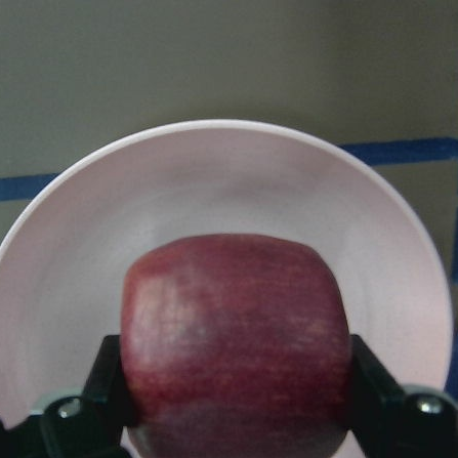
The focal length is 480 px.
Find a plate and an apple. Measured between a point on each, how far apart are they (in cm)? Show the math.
Plate: pixel (165, 183), depth ≈ 19.4 cm
Apple: pixel (236, 347), depth ≈ 12.4 cm
Gap across the image ≈ 5.6 cm
Depth gap = 19.4 − 12.4 = 7.0 cm
Total distance = √(gap across the image² + depth gap²) = √(5.6² + 7.0²) = 9.0 cm
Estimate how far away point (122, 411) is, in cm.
13.2
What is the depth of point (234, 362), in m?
0.12
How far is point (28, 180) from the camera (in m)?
0.20
